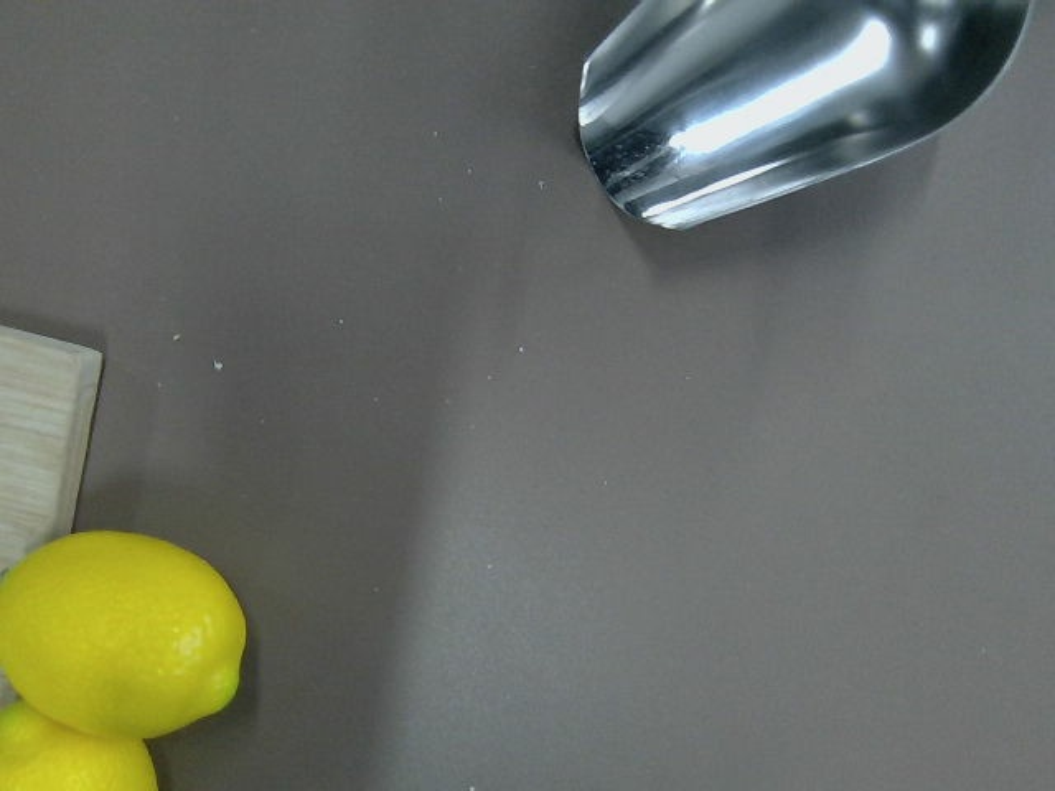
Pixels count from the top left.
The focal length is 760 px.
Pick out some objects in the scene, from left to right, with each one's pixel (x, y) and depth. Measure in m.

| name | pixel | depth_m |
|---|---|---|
| yellow lemon | [38, 752] | 0.258 |
| wooden board | [48, 386] | 0.286 |
| yellow lemon | [104, 633] | 0.247 |
| metal scoop | [691, 112] | 0.268 |

